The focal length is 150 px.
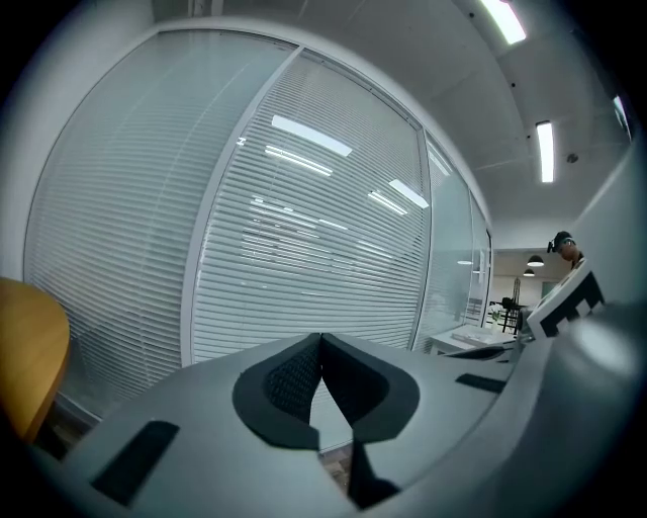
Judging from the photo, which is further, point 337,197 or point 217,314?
point 337,197

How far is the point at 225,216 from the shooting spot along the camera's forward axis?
0.373m

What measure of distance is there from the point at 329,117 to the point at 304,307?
30.19 inches

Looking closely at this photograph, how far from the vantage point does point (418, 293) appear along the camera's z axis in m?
0.736

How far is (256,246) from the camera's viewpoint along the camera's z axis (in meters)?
0.410

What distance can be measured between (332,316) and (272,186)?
0.469 m

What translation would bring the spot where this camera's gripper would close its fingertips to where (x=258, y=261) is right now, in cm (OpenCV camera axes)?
(-19.0, -4.1, 30.2)

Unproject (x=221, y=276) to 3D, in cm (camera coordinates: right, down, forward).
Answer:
(-27.2, 5.3, 36.7)

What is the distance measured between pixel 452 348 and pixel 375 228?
874 millimetres

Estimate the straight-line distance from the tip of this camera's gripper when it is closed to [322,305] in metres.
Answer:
0.401

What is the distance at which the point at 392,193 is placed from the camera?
0.662 metres

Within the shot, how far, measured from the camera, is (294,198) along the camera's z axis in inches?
18.11

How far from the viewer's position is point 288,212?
45.2 cm

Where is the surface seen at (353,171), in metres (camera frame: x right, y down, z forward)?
(0.124, -0.346, 0.563)

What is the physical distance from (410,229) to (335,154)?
517 millimetres

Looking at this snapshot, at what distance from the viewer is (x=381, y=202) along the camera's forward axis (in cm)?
62.6

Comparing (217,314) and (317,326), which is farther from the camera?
(317,326)

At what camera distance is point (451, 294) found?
93.1 cm

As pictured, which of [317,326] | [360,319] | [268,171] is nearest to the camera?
[268,171]

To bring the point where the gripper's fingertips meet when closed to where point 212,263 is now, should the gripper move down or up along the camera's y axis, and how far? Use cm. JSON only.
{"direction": "up", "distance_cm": 3.6}

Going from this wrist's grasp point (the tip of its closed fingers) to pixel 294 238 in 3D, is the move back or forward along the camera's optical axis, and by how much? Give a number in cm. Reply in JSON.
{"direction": "forward", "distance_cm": 35.0}

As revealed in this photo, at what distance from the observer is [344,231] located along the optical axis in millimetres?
537

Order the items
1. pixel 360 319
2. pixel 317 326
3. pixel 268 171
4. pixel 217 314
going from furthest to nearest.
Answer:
pixel 360 319, pixel 317 326, pixel 268 171, pixel 217 314

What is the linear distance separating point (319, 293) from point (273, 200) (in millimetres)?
328

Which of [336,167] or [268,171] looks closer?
[268,171]

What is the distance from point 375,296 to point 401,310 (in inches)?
8.25

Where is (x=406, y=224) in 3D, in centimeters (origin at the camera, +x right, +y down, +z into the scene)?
(42.3, -16.6, 70.1)
